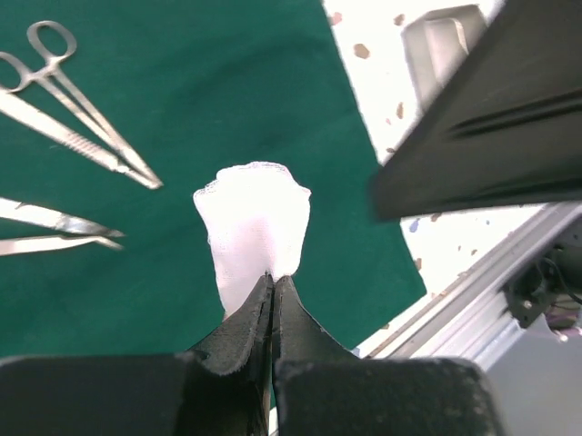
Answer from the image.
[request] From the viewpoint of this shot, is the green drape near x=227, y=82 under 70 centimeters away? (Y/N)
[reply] Y
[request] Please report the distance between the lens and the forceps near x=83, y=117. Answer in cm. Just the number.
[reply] 24.3
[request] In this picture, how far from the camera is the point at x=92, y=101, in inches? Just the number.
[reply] 9.6
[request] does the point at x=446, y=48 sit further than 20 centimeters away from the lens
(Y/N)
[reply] Y
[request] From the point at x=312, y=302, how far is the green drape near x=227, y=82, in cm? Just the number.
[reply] 20.3
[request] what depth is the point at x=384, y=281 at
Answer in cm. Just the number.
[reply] 35.8
